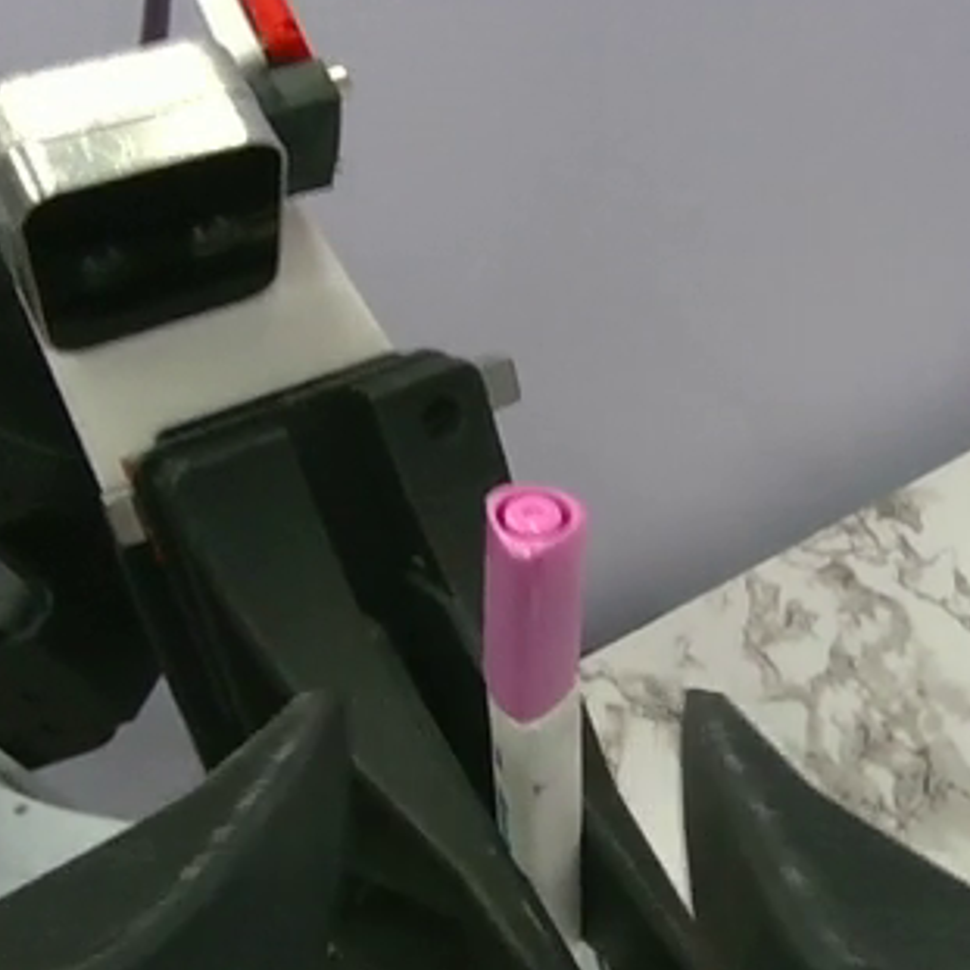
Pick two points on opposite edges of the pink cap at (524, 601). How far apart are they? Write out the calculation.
True span ≈ 1.2 cm
Edges: (484, 600), (580, 604)
Apparent span = √((580 − 484)² + (604 − 600)²) = 96 px
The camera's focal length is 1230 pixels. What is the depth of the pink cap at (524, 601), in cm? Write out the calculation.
Distance = focal length × true span ÷ apparent span = 1230 × 1.2 ÷ 96 = 15.4 cm
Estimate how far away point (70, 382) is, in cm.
20.7
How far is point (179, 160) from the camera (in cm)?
17.8
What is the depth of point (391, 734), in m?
0.193
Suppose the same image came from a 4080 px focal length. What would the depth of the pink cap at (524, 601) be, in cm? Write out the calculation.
Distance = focal length × true span ÷ apparent span = 4080 × 1.2 ÷ 96 = 51.0 cm
